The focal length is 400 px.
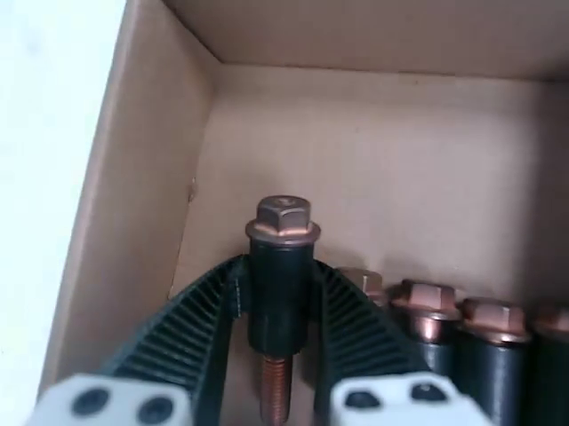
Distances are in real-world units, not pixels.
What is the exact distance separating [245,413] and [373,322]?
0.080 meters

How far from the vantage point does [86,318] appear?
127 mm

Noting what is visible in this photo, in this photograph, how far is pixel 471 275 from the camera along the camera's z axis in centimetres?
13.6

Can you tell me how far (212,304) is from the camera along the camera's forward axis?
10.6 cm

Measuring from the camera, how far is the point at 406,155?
147mm

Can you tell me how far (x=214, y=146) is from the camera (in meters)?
0.169

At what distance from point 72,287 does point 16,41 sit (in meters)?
0.156

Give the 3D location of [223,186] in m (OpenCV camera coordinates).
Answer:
(-0.029, -0.011, 0.165)

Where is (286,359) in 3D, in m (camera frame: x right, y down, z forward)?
(-0.002, 0.047, 0.130)

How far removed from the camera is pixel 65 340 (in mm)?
120

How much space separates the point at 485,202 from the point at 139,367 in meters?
0.118

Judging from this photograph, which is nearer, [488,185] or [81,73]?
[488,185]

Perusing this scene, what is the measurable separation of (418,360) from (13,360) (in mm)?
184

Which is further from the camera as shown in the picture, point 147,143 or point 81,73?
point 81,73

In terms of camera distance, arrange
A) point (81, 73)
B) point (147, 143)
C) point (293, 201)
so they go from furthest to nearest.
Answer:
1. point (81, 73)
2. point (147, 143)
3. point (293, 201)

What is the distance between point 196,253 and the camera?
0.164m

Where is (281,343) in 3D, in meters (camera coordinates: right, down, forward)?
(-0.004, 0.041, 0.126)

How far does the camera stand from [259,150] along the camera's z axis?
163 millimetres

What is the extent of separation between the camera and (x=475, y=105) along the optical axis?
14.3 cm

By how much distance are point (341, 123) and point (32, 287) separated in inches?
6.15

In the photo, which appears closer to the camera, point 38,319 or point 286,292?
point 286,292

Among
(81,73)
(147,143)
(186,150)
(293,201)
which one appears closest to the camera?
(293,201)

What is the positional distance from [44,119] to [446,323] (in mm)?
195
